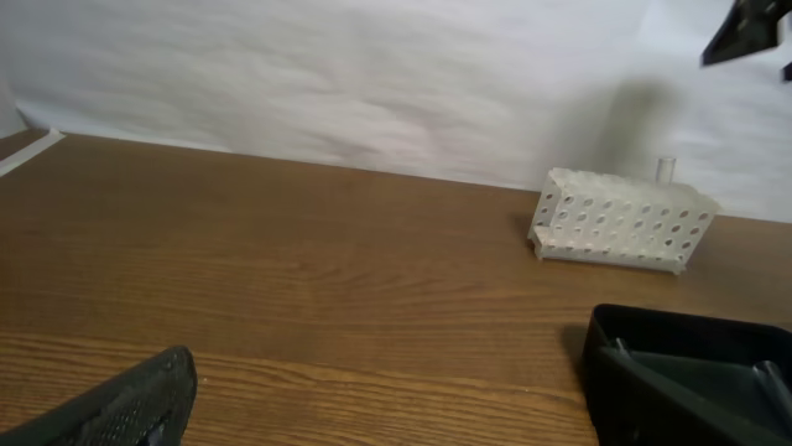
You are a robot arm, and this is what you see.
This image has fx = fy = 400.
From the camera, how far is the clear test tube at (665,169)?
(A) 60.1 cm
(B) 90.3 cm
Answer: (A) 60.1 cm
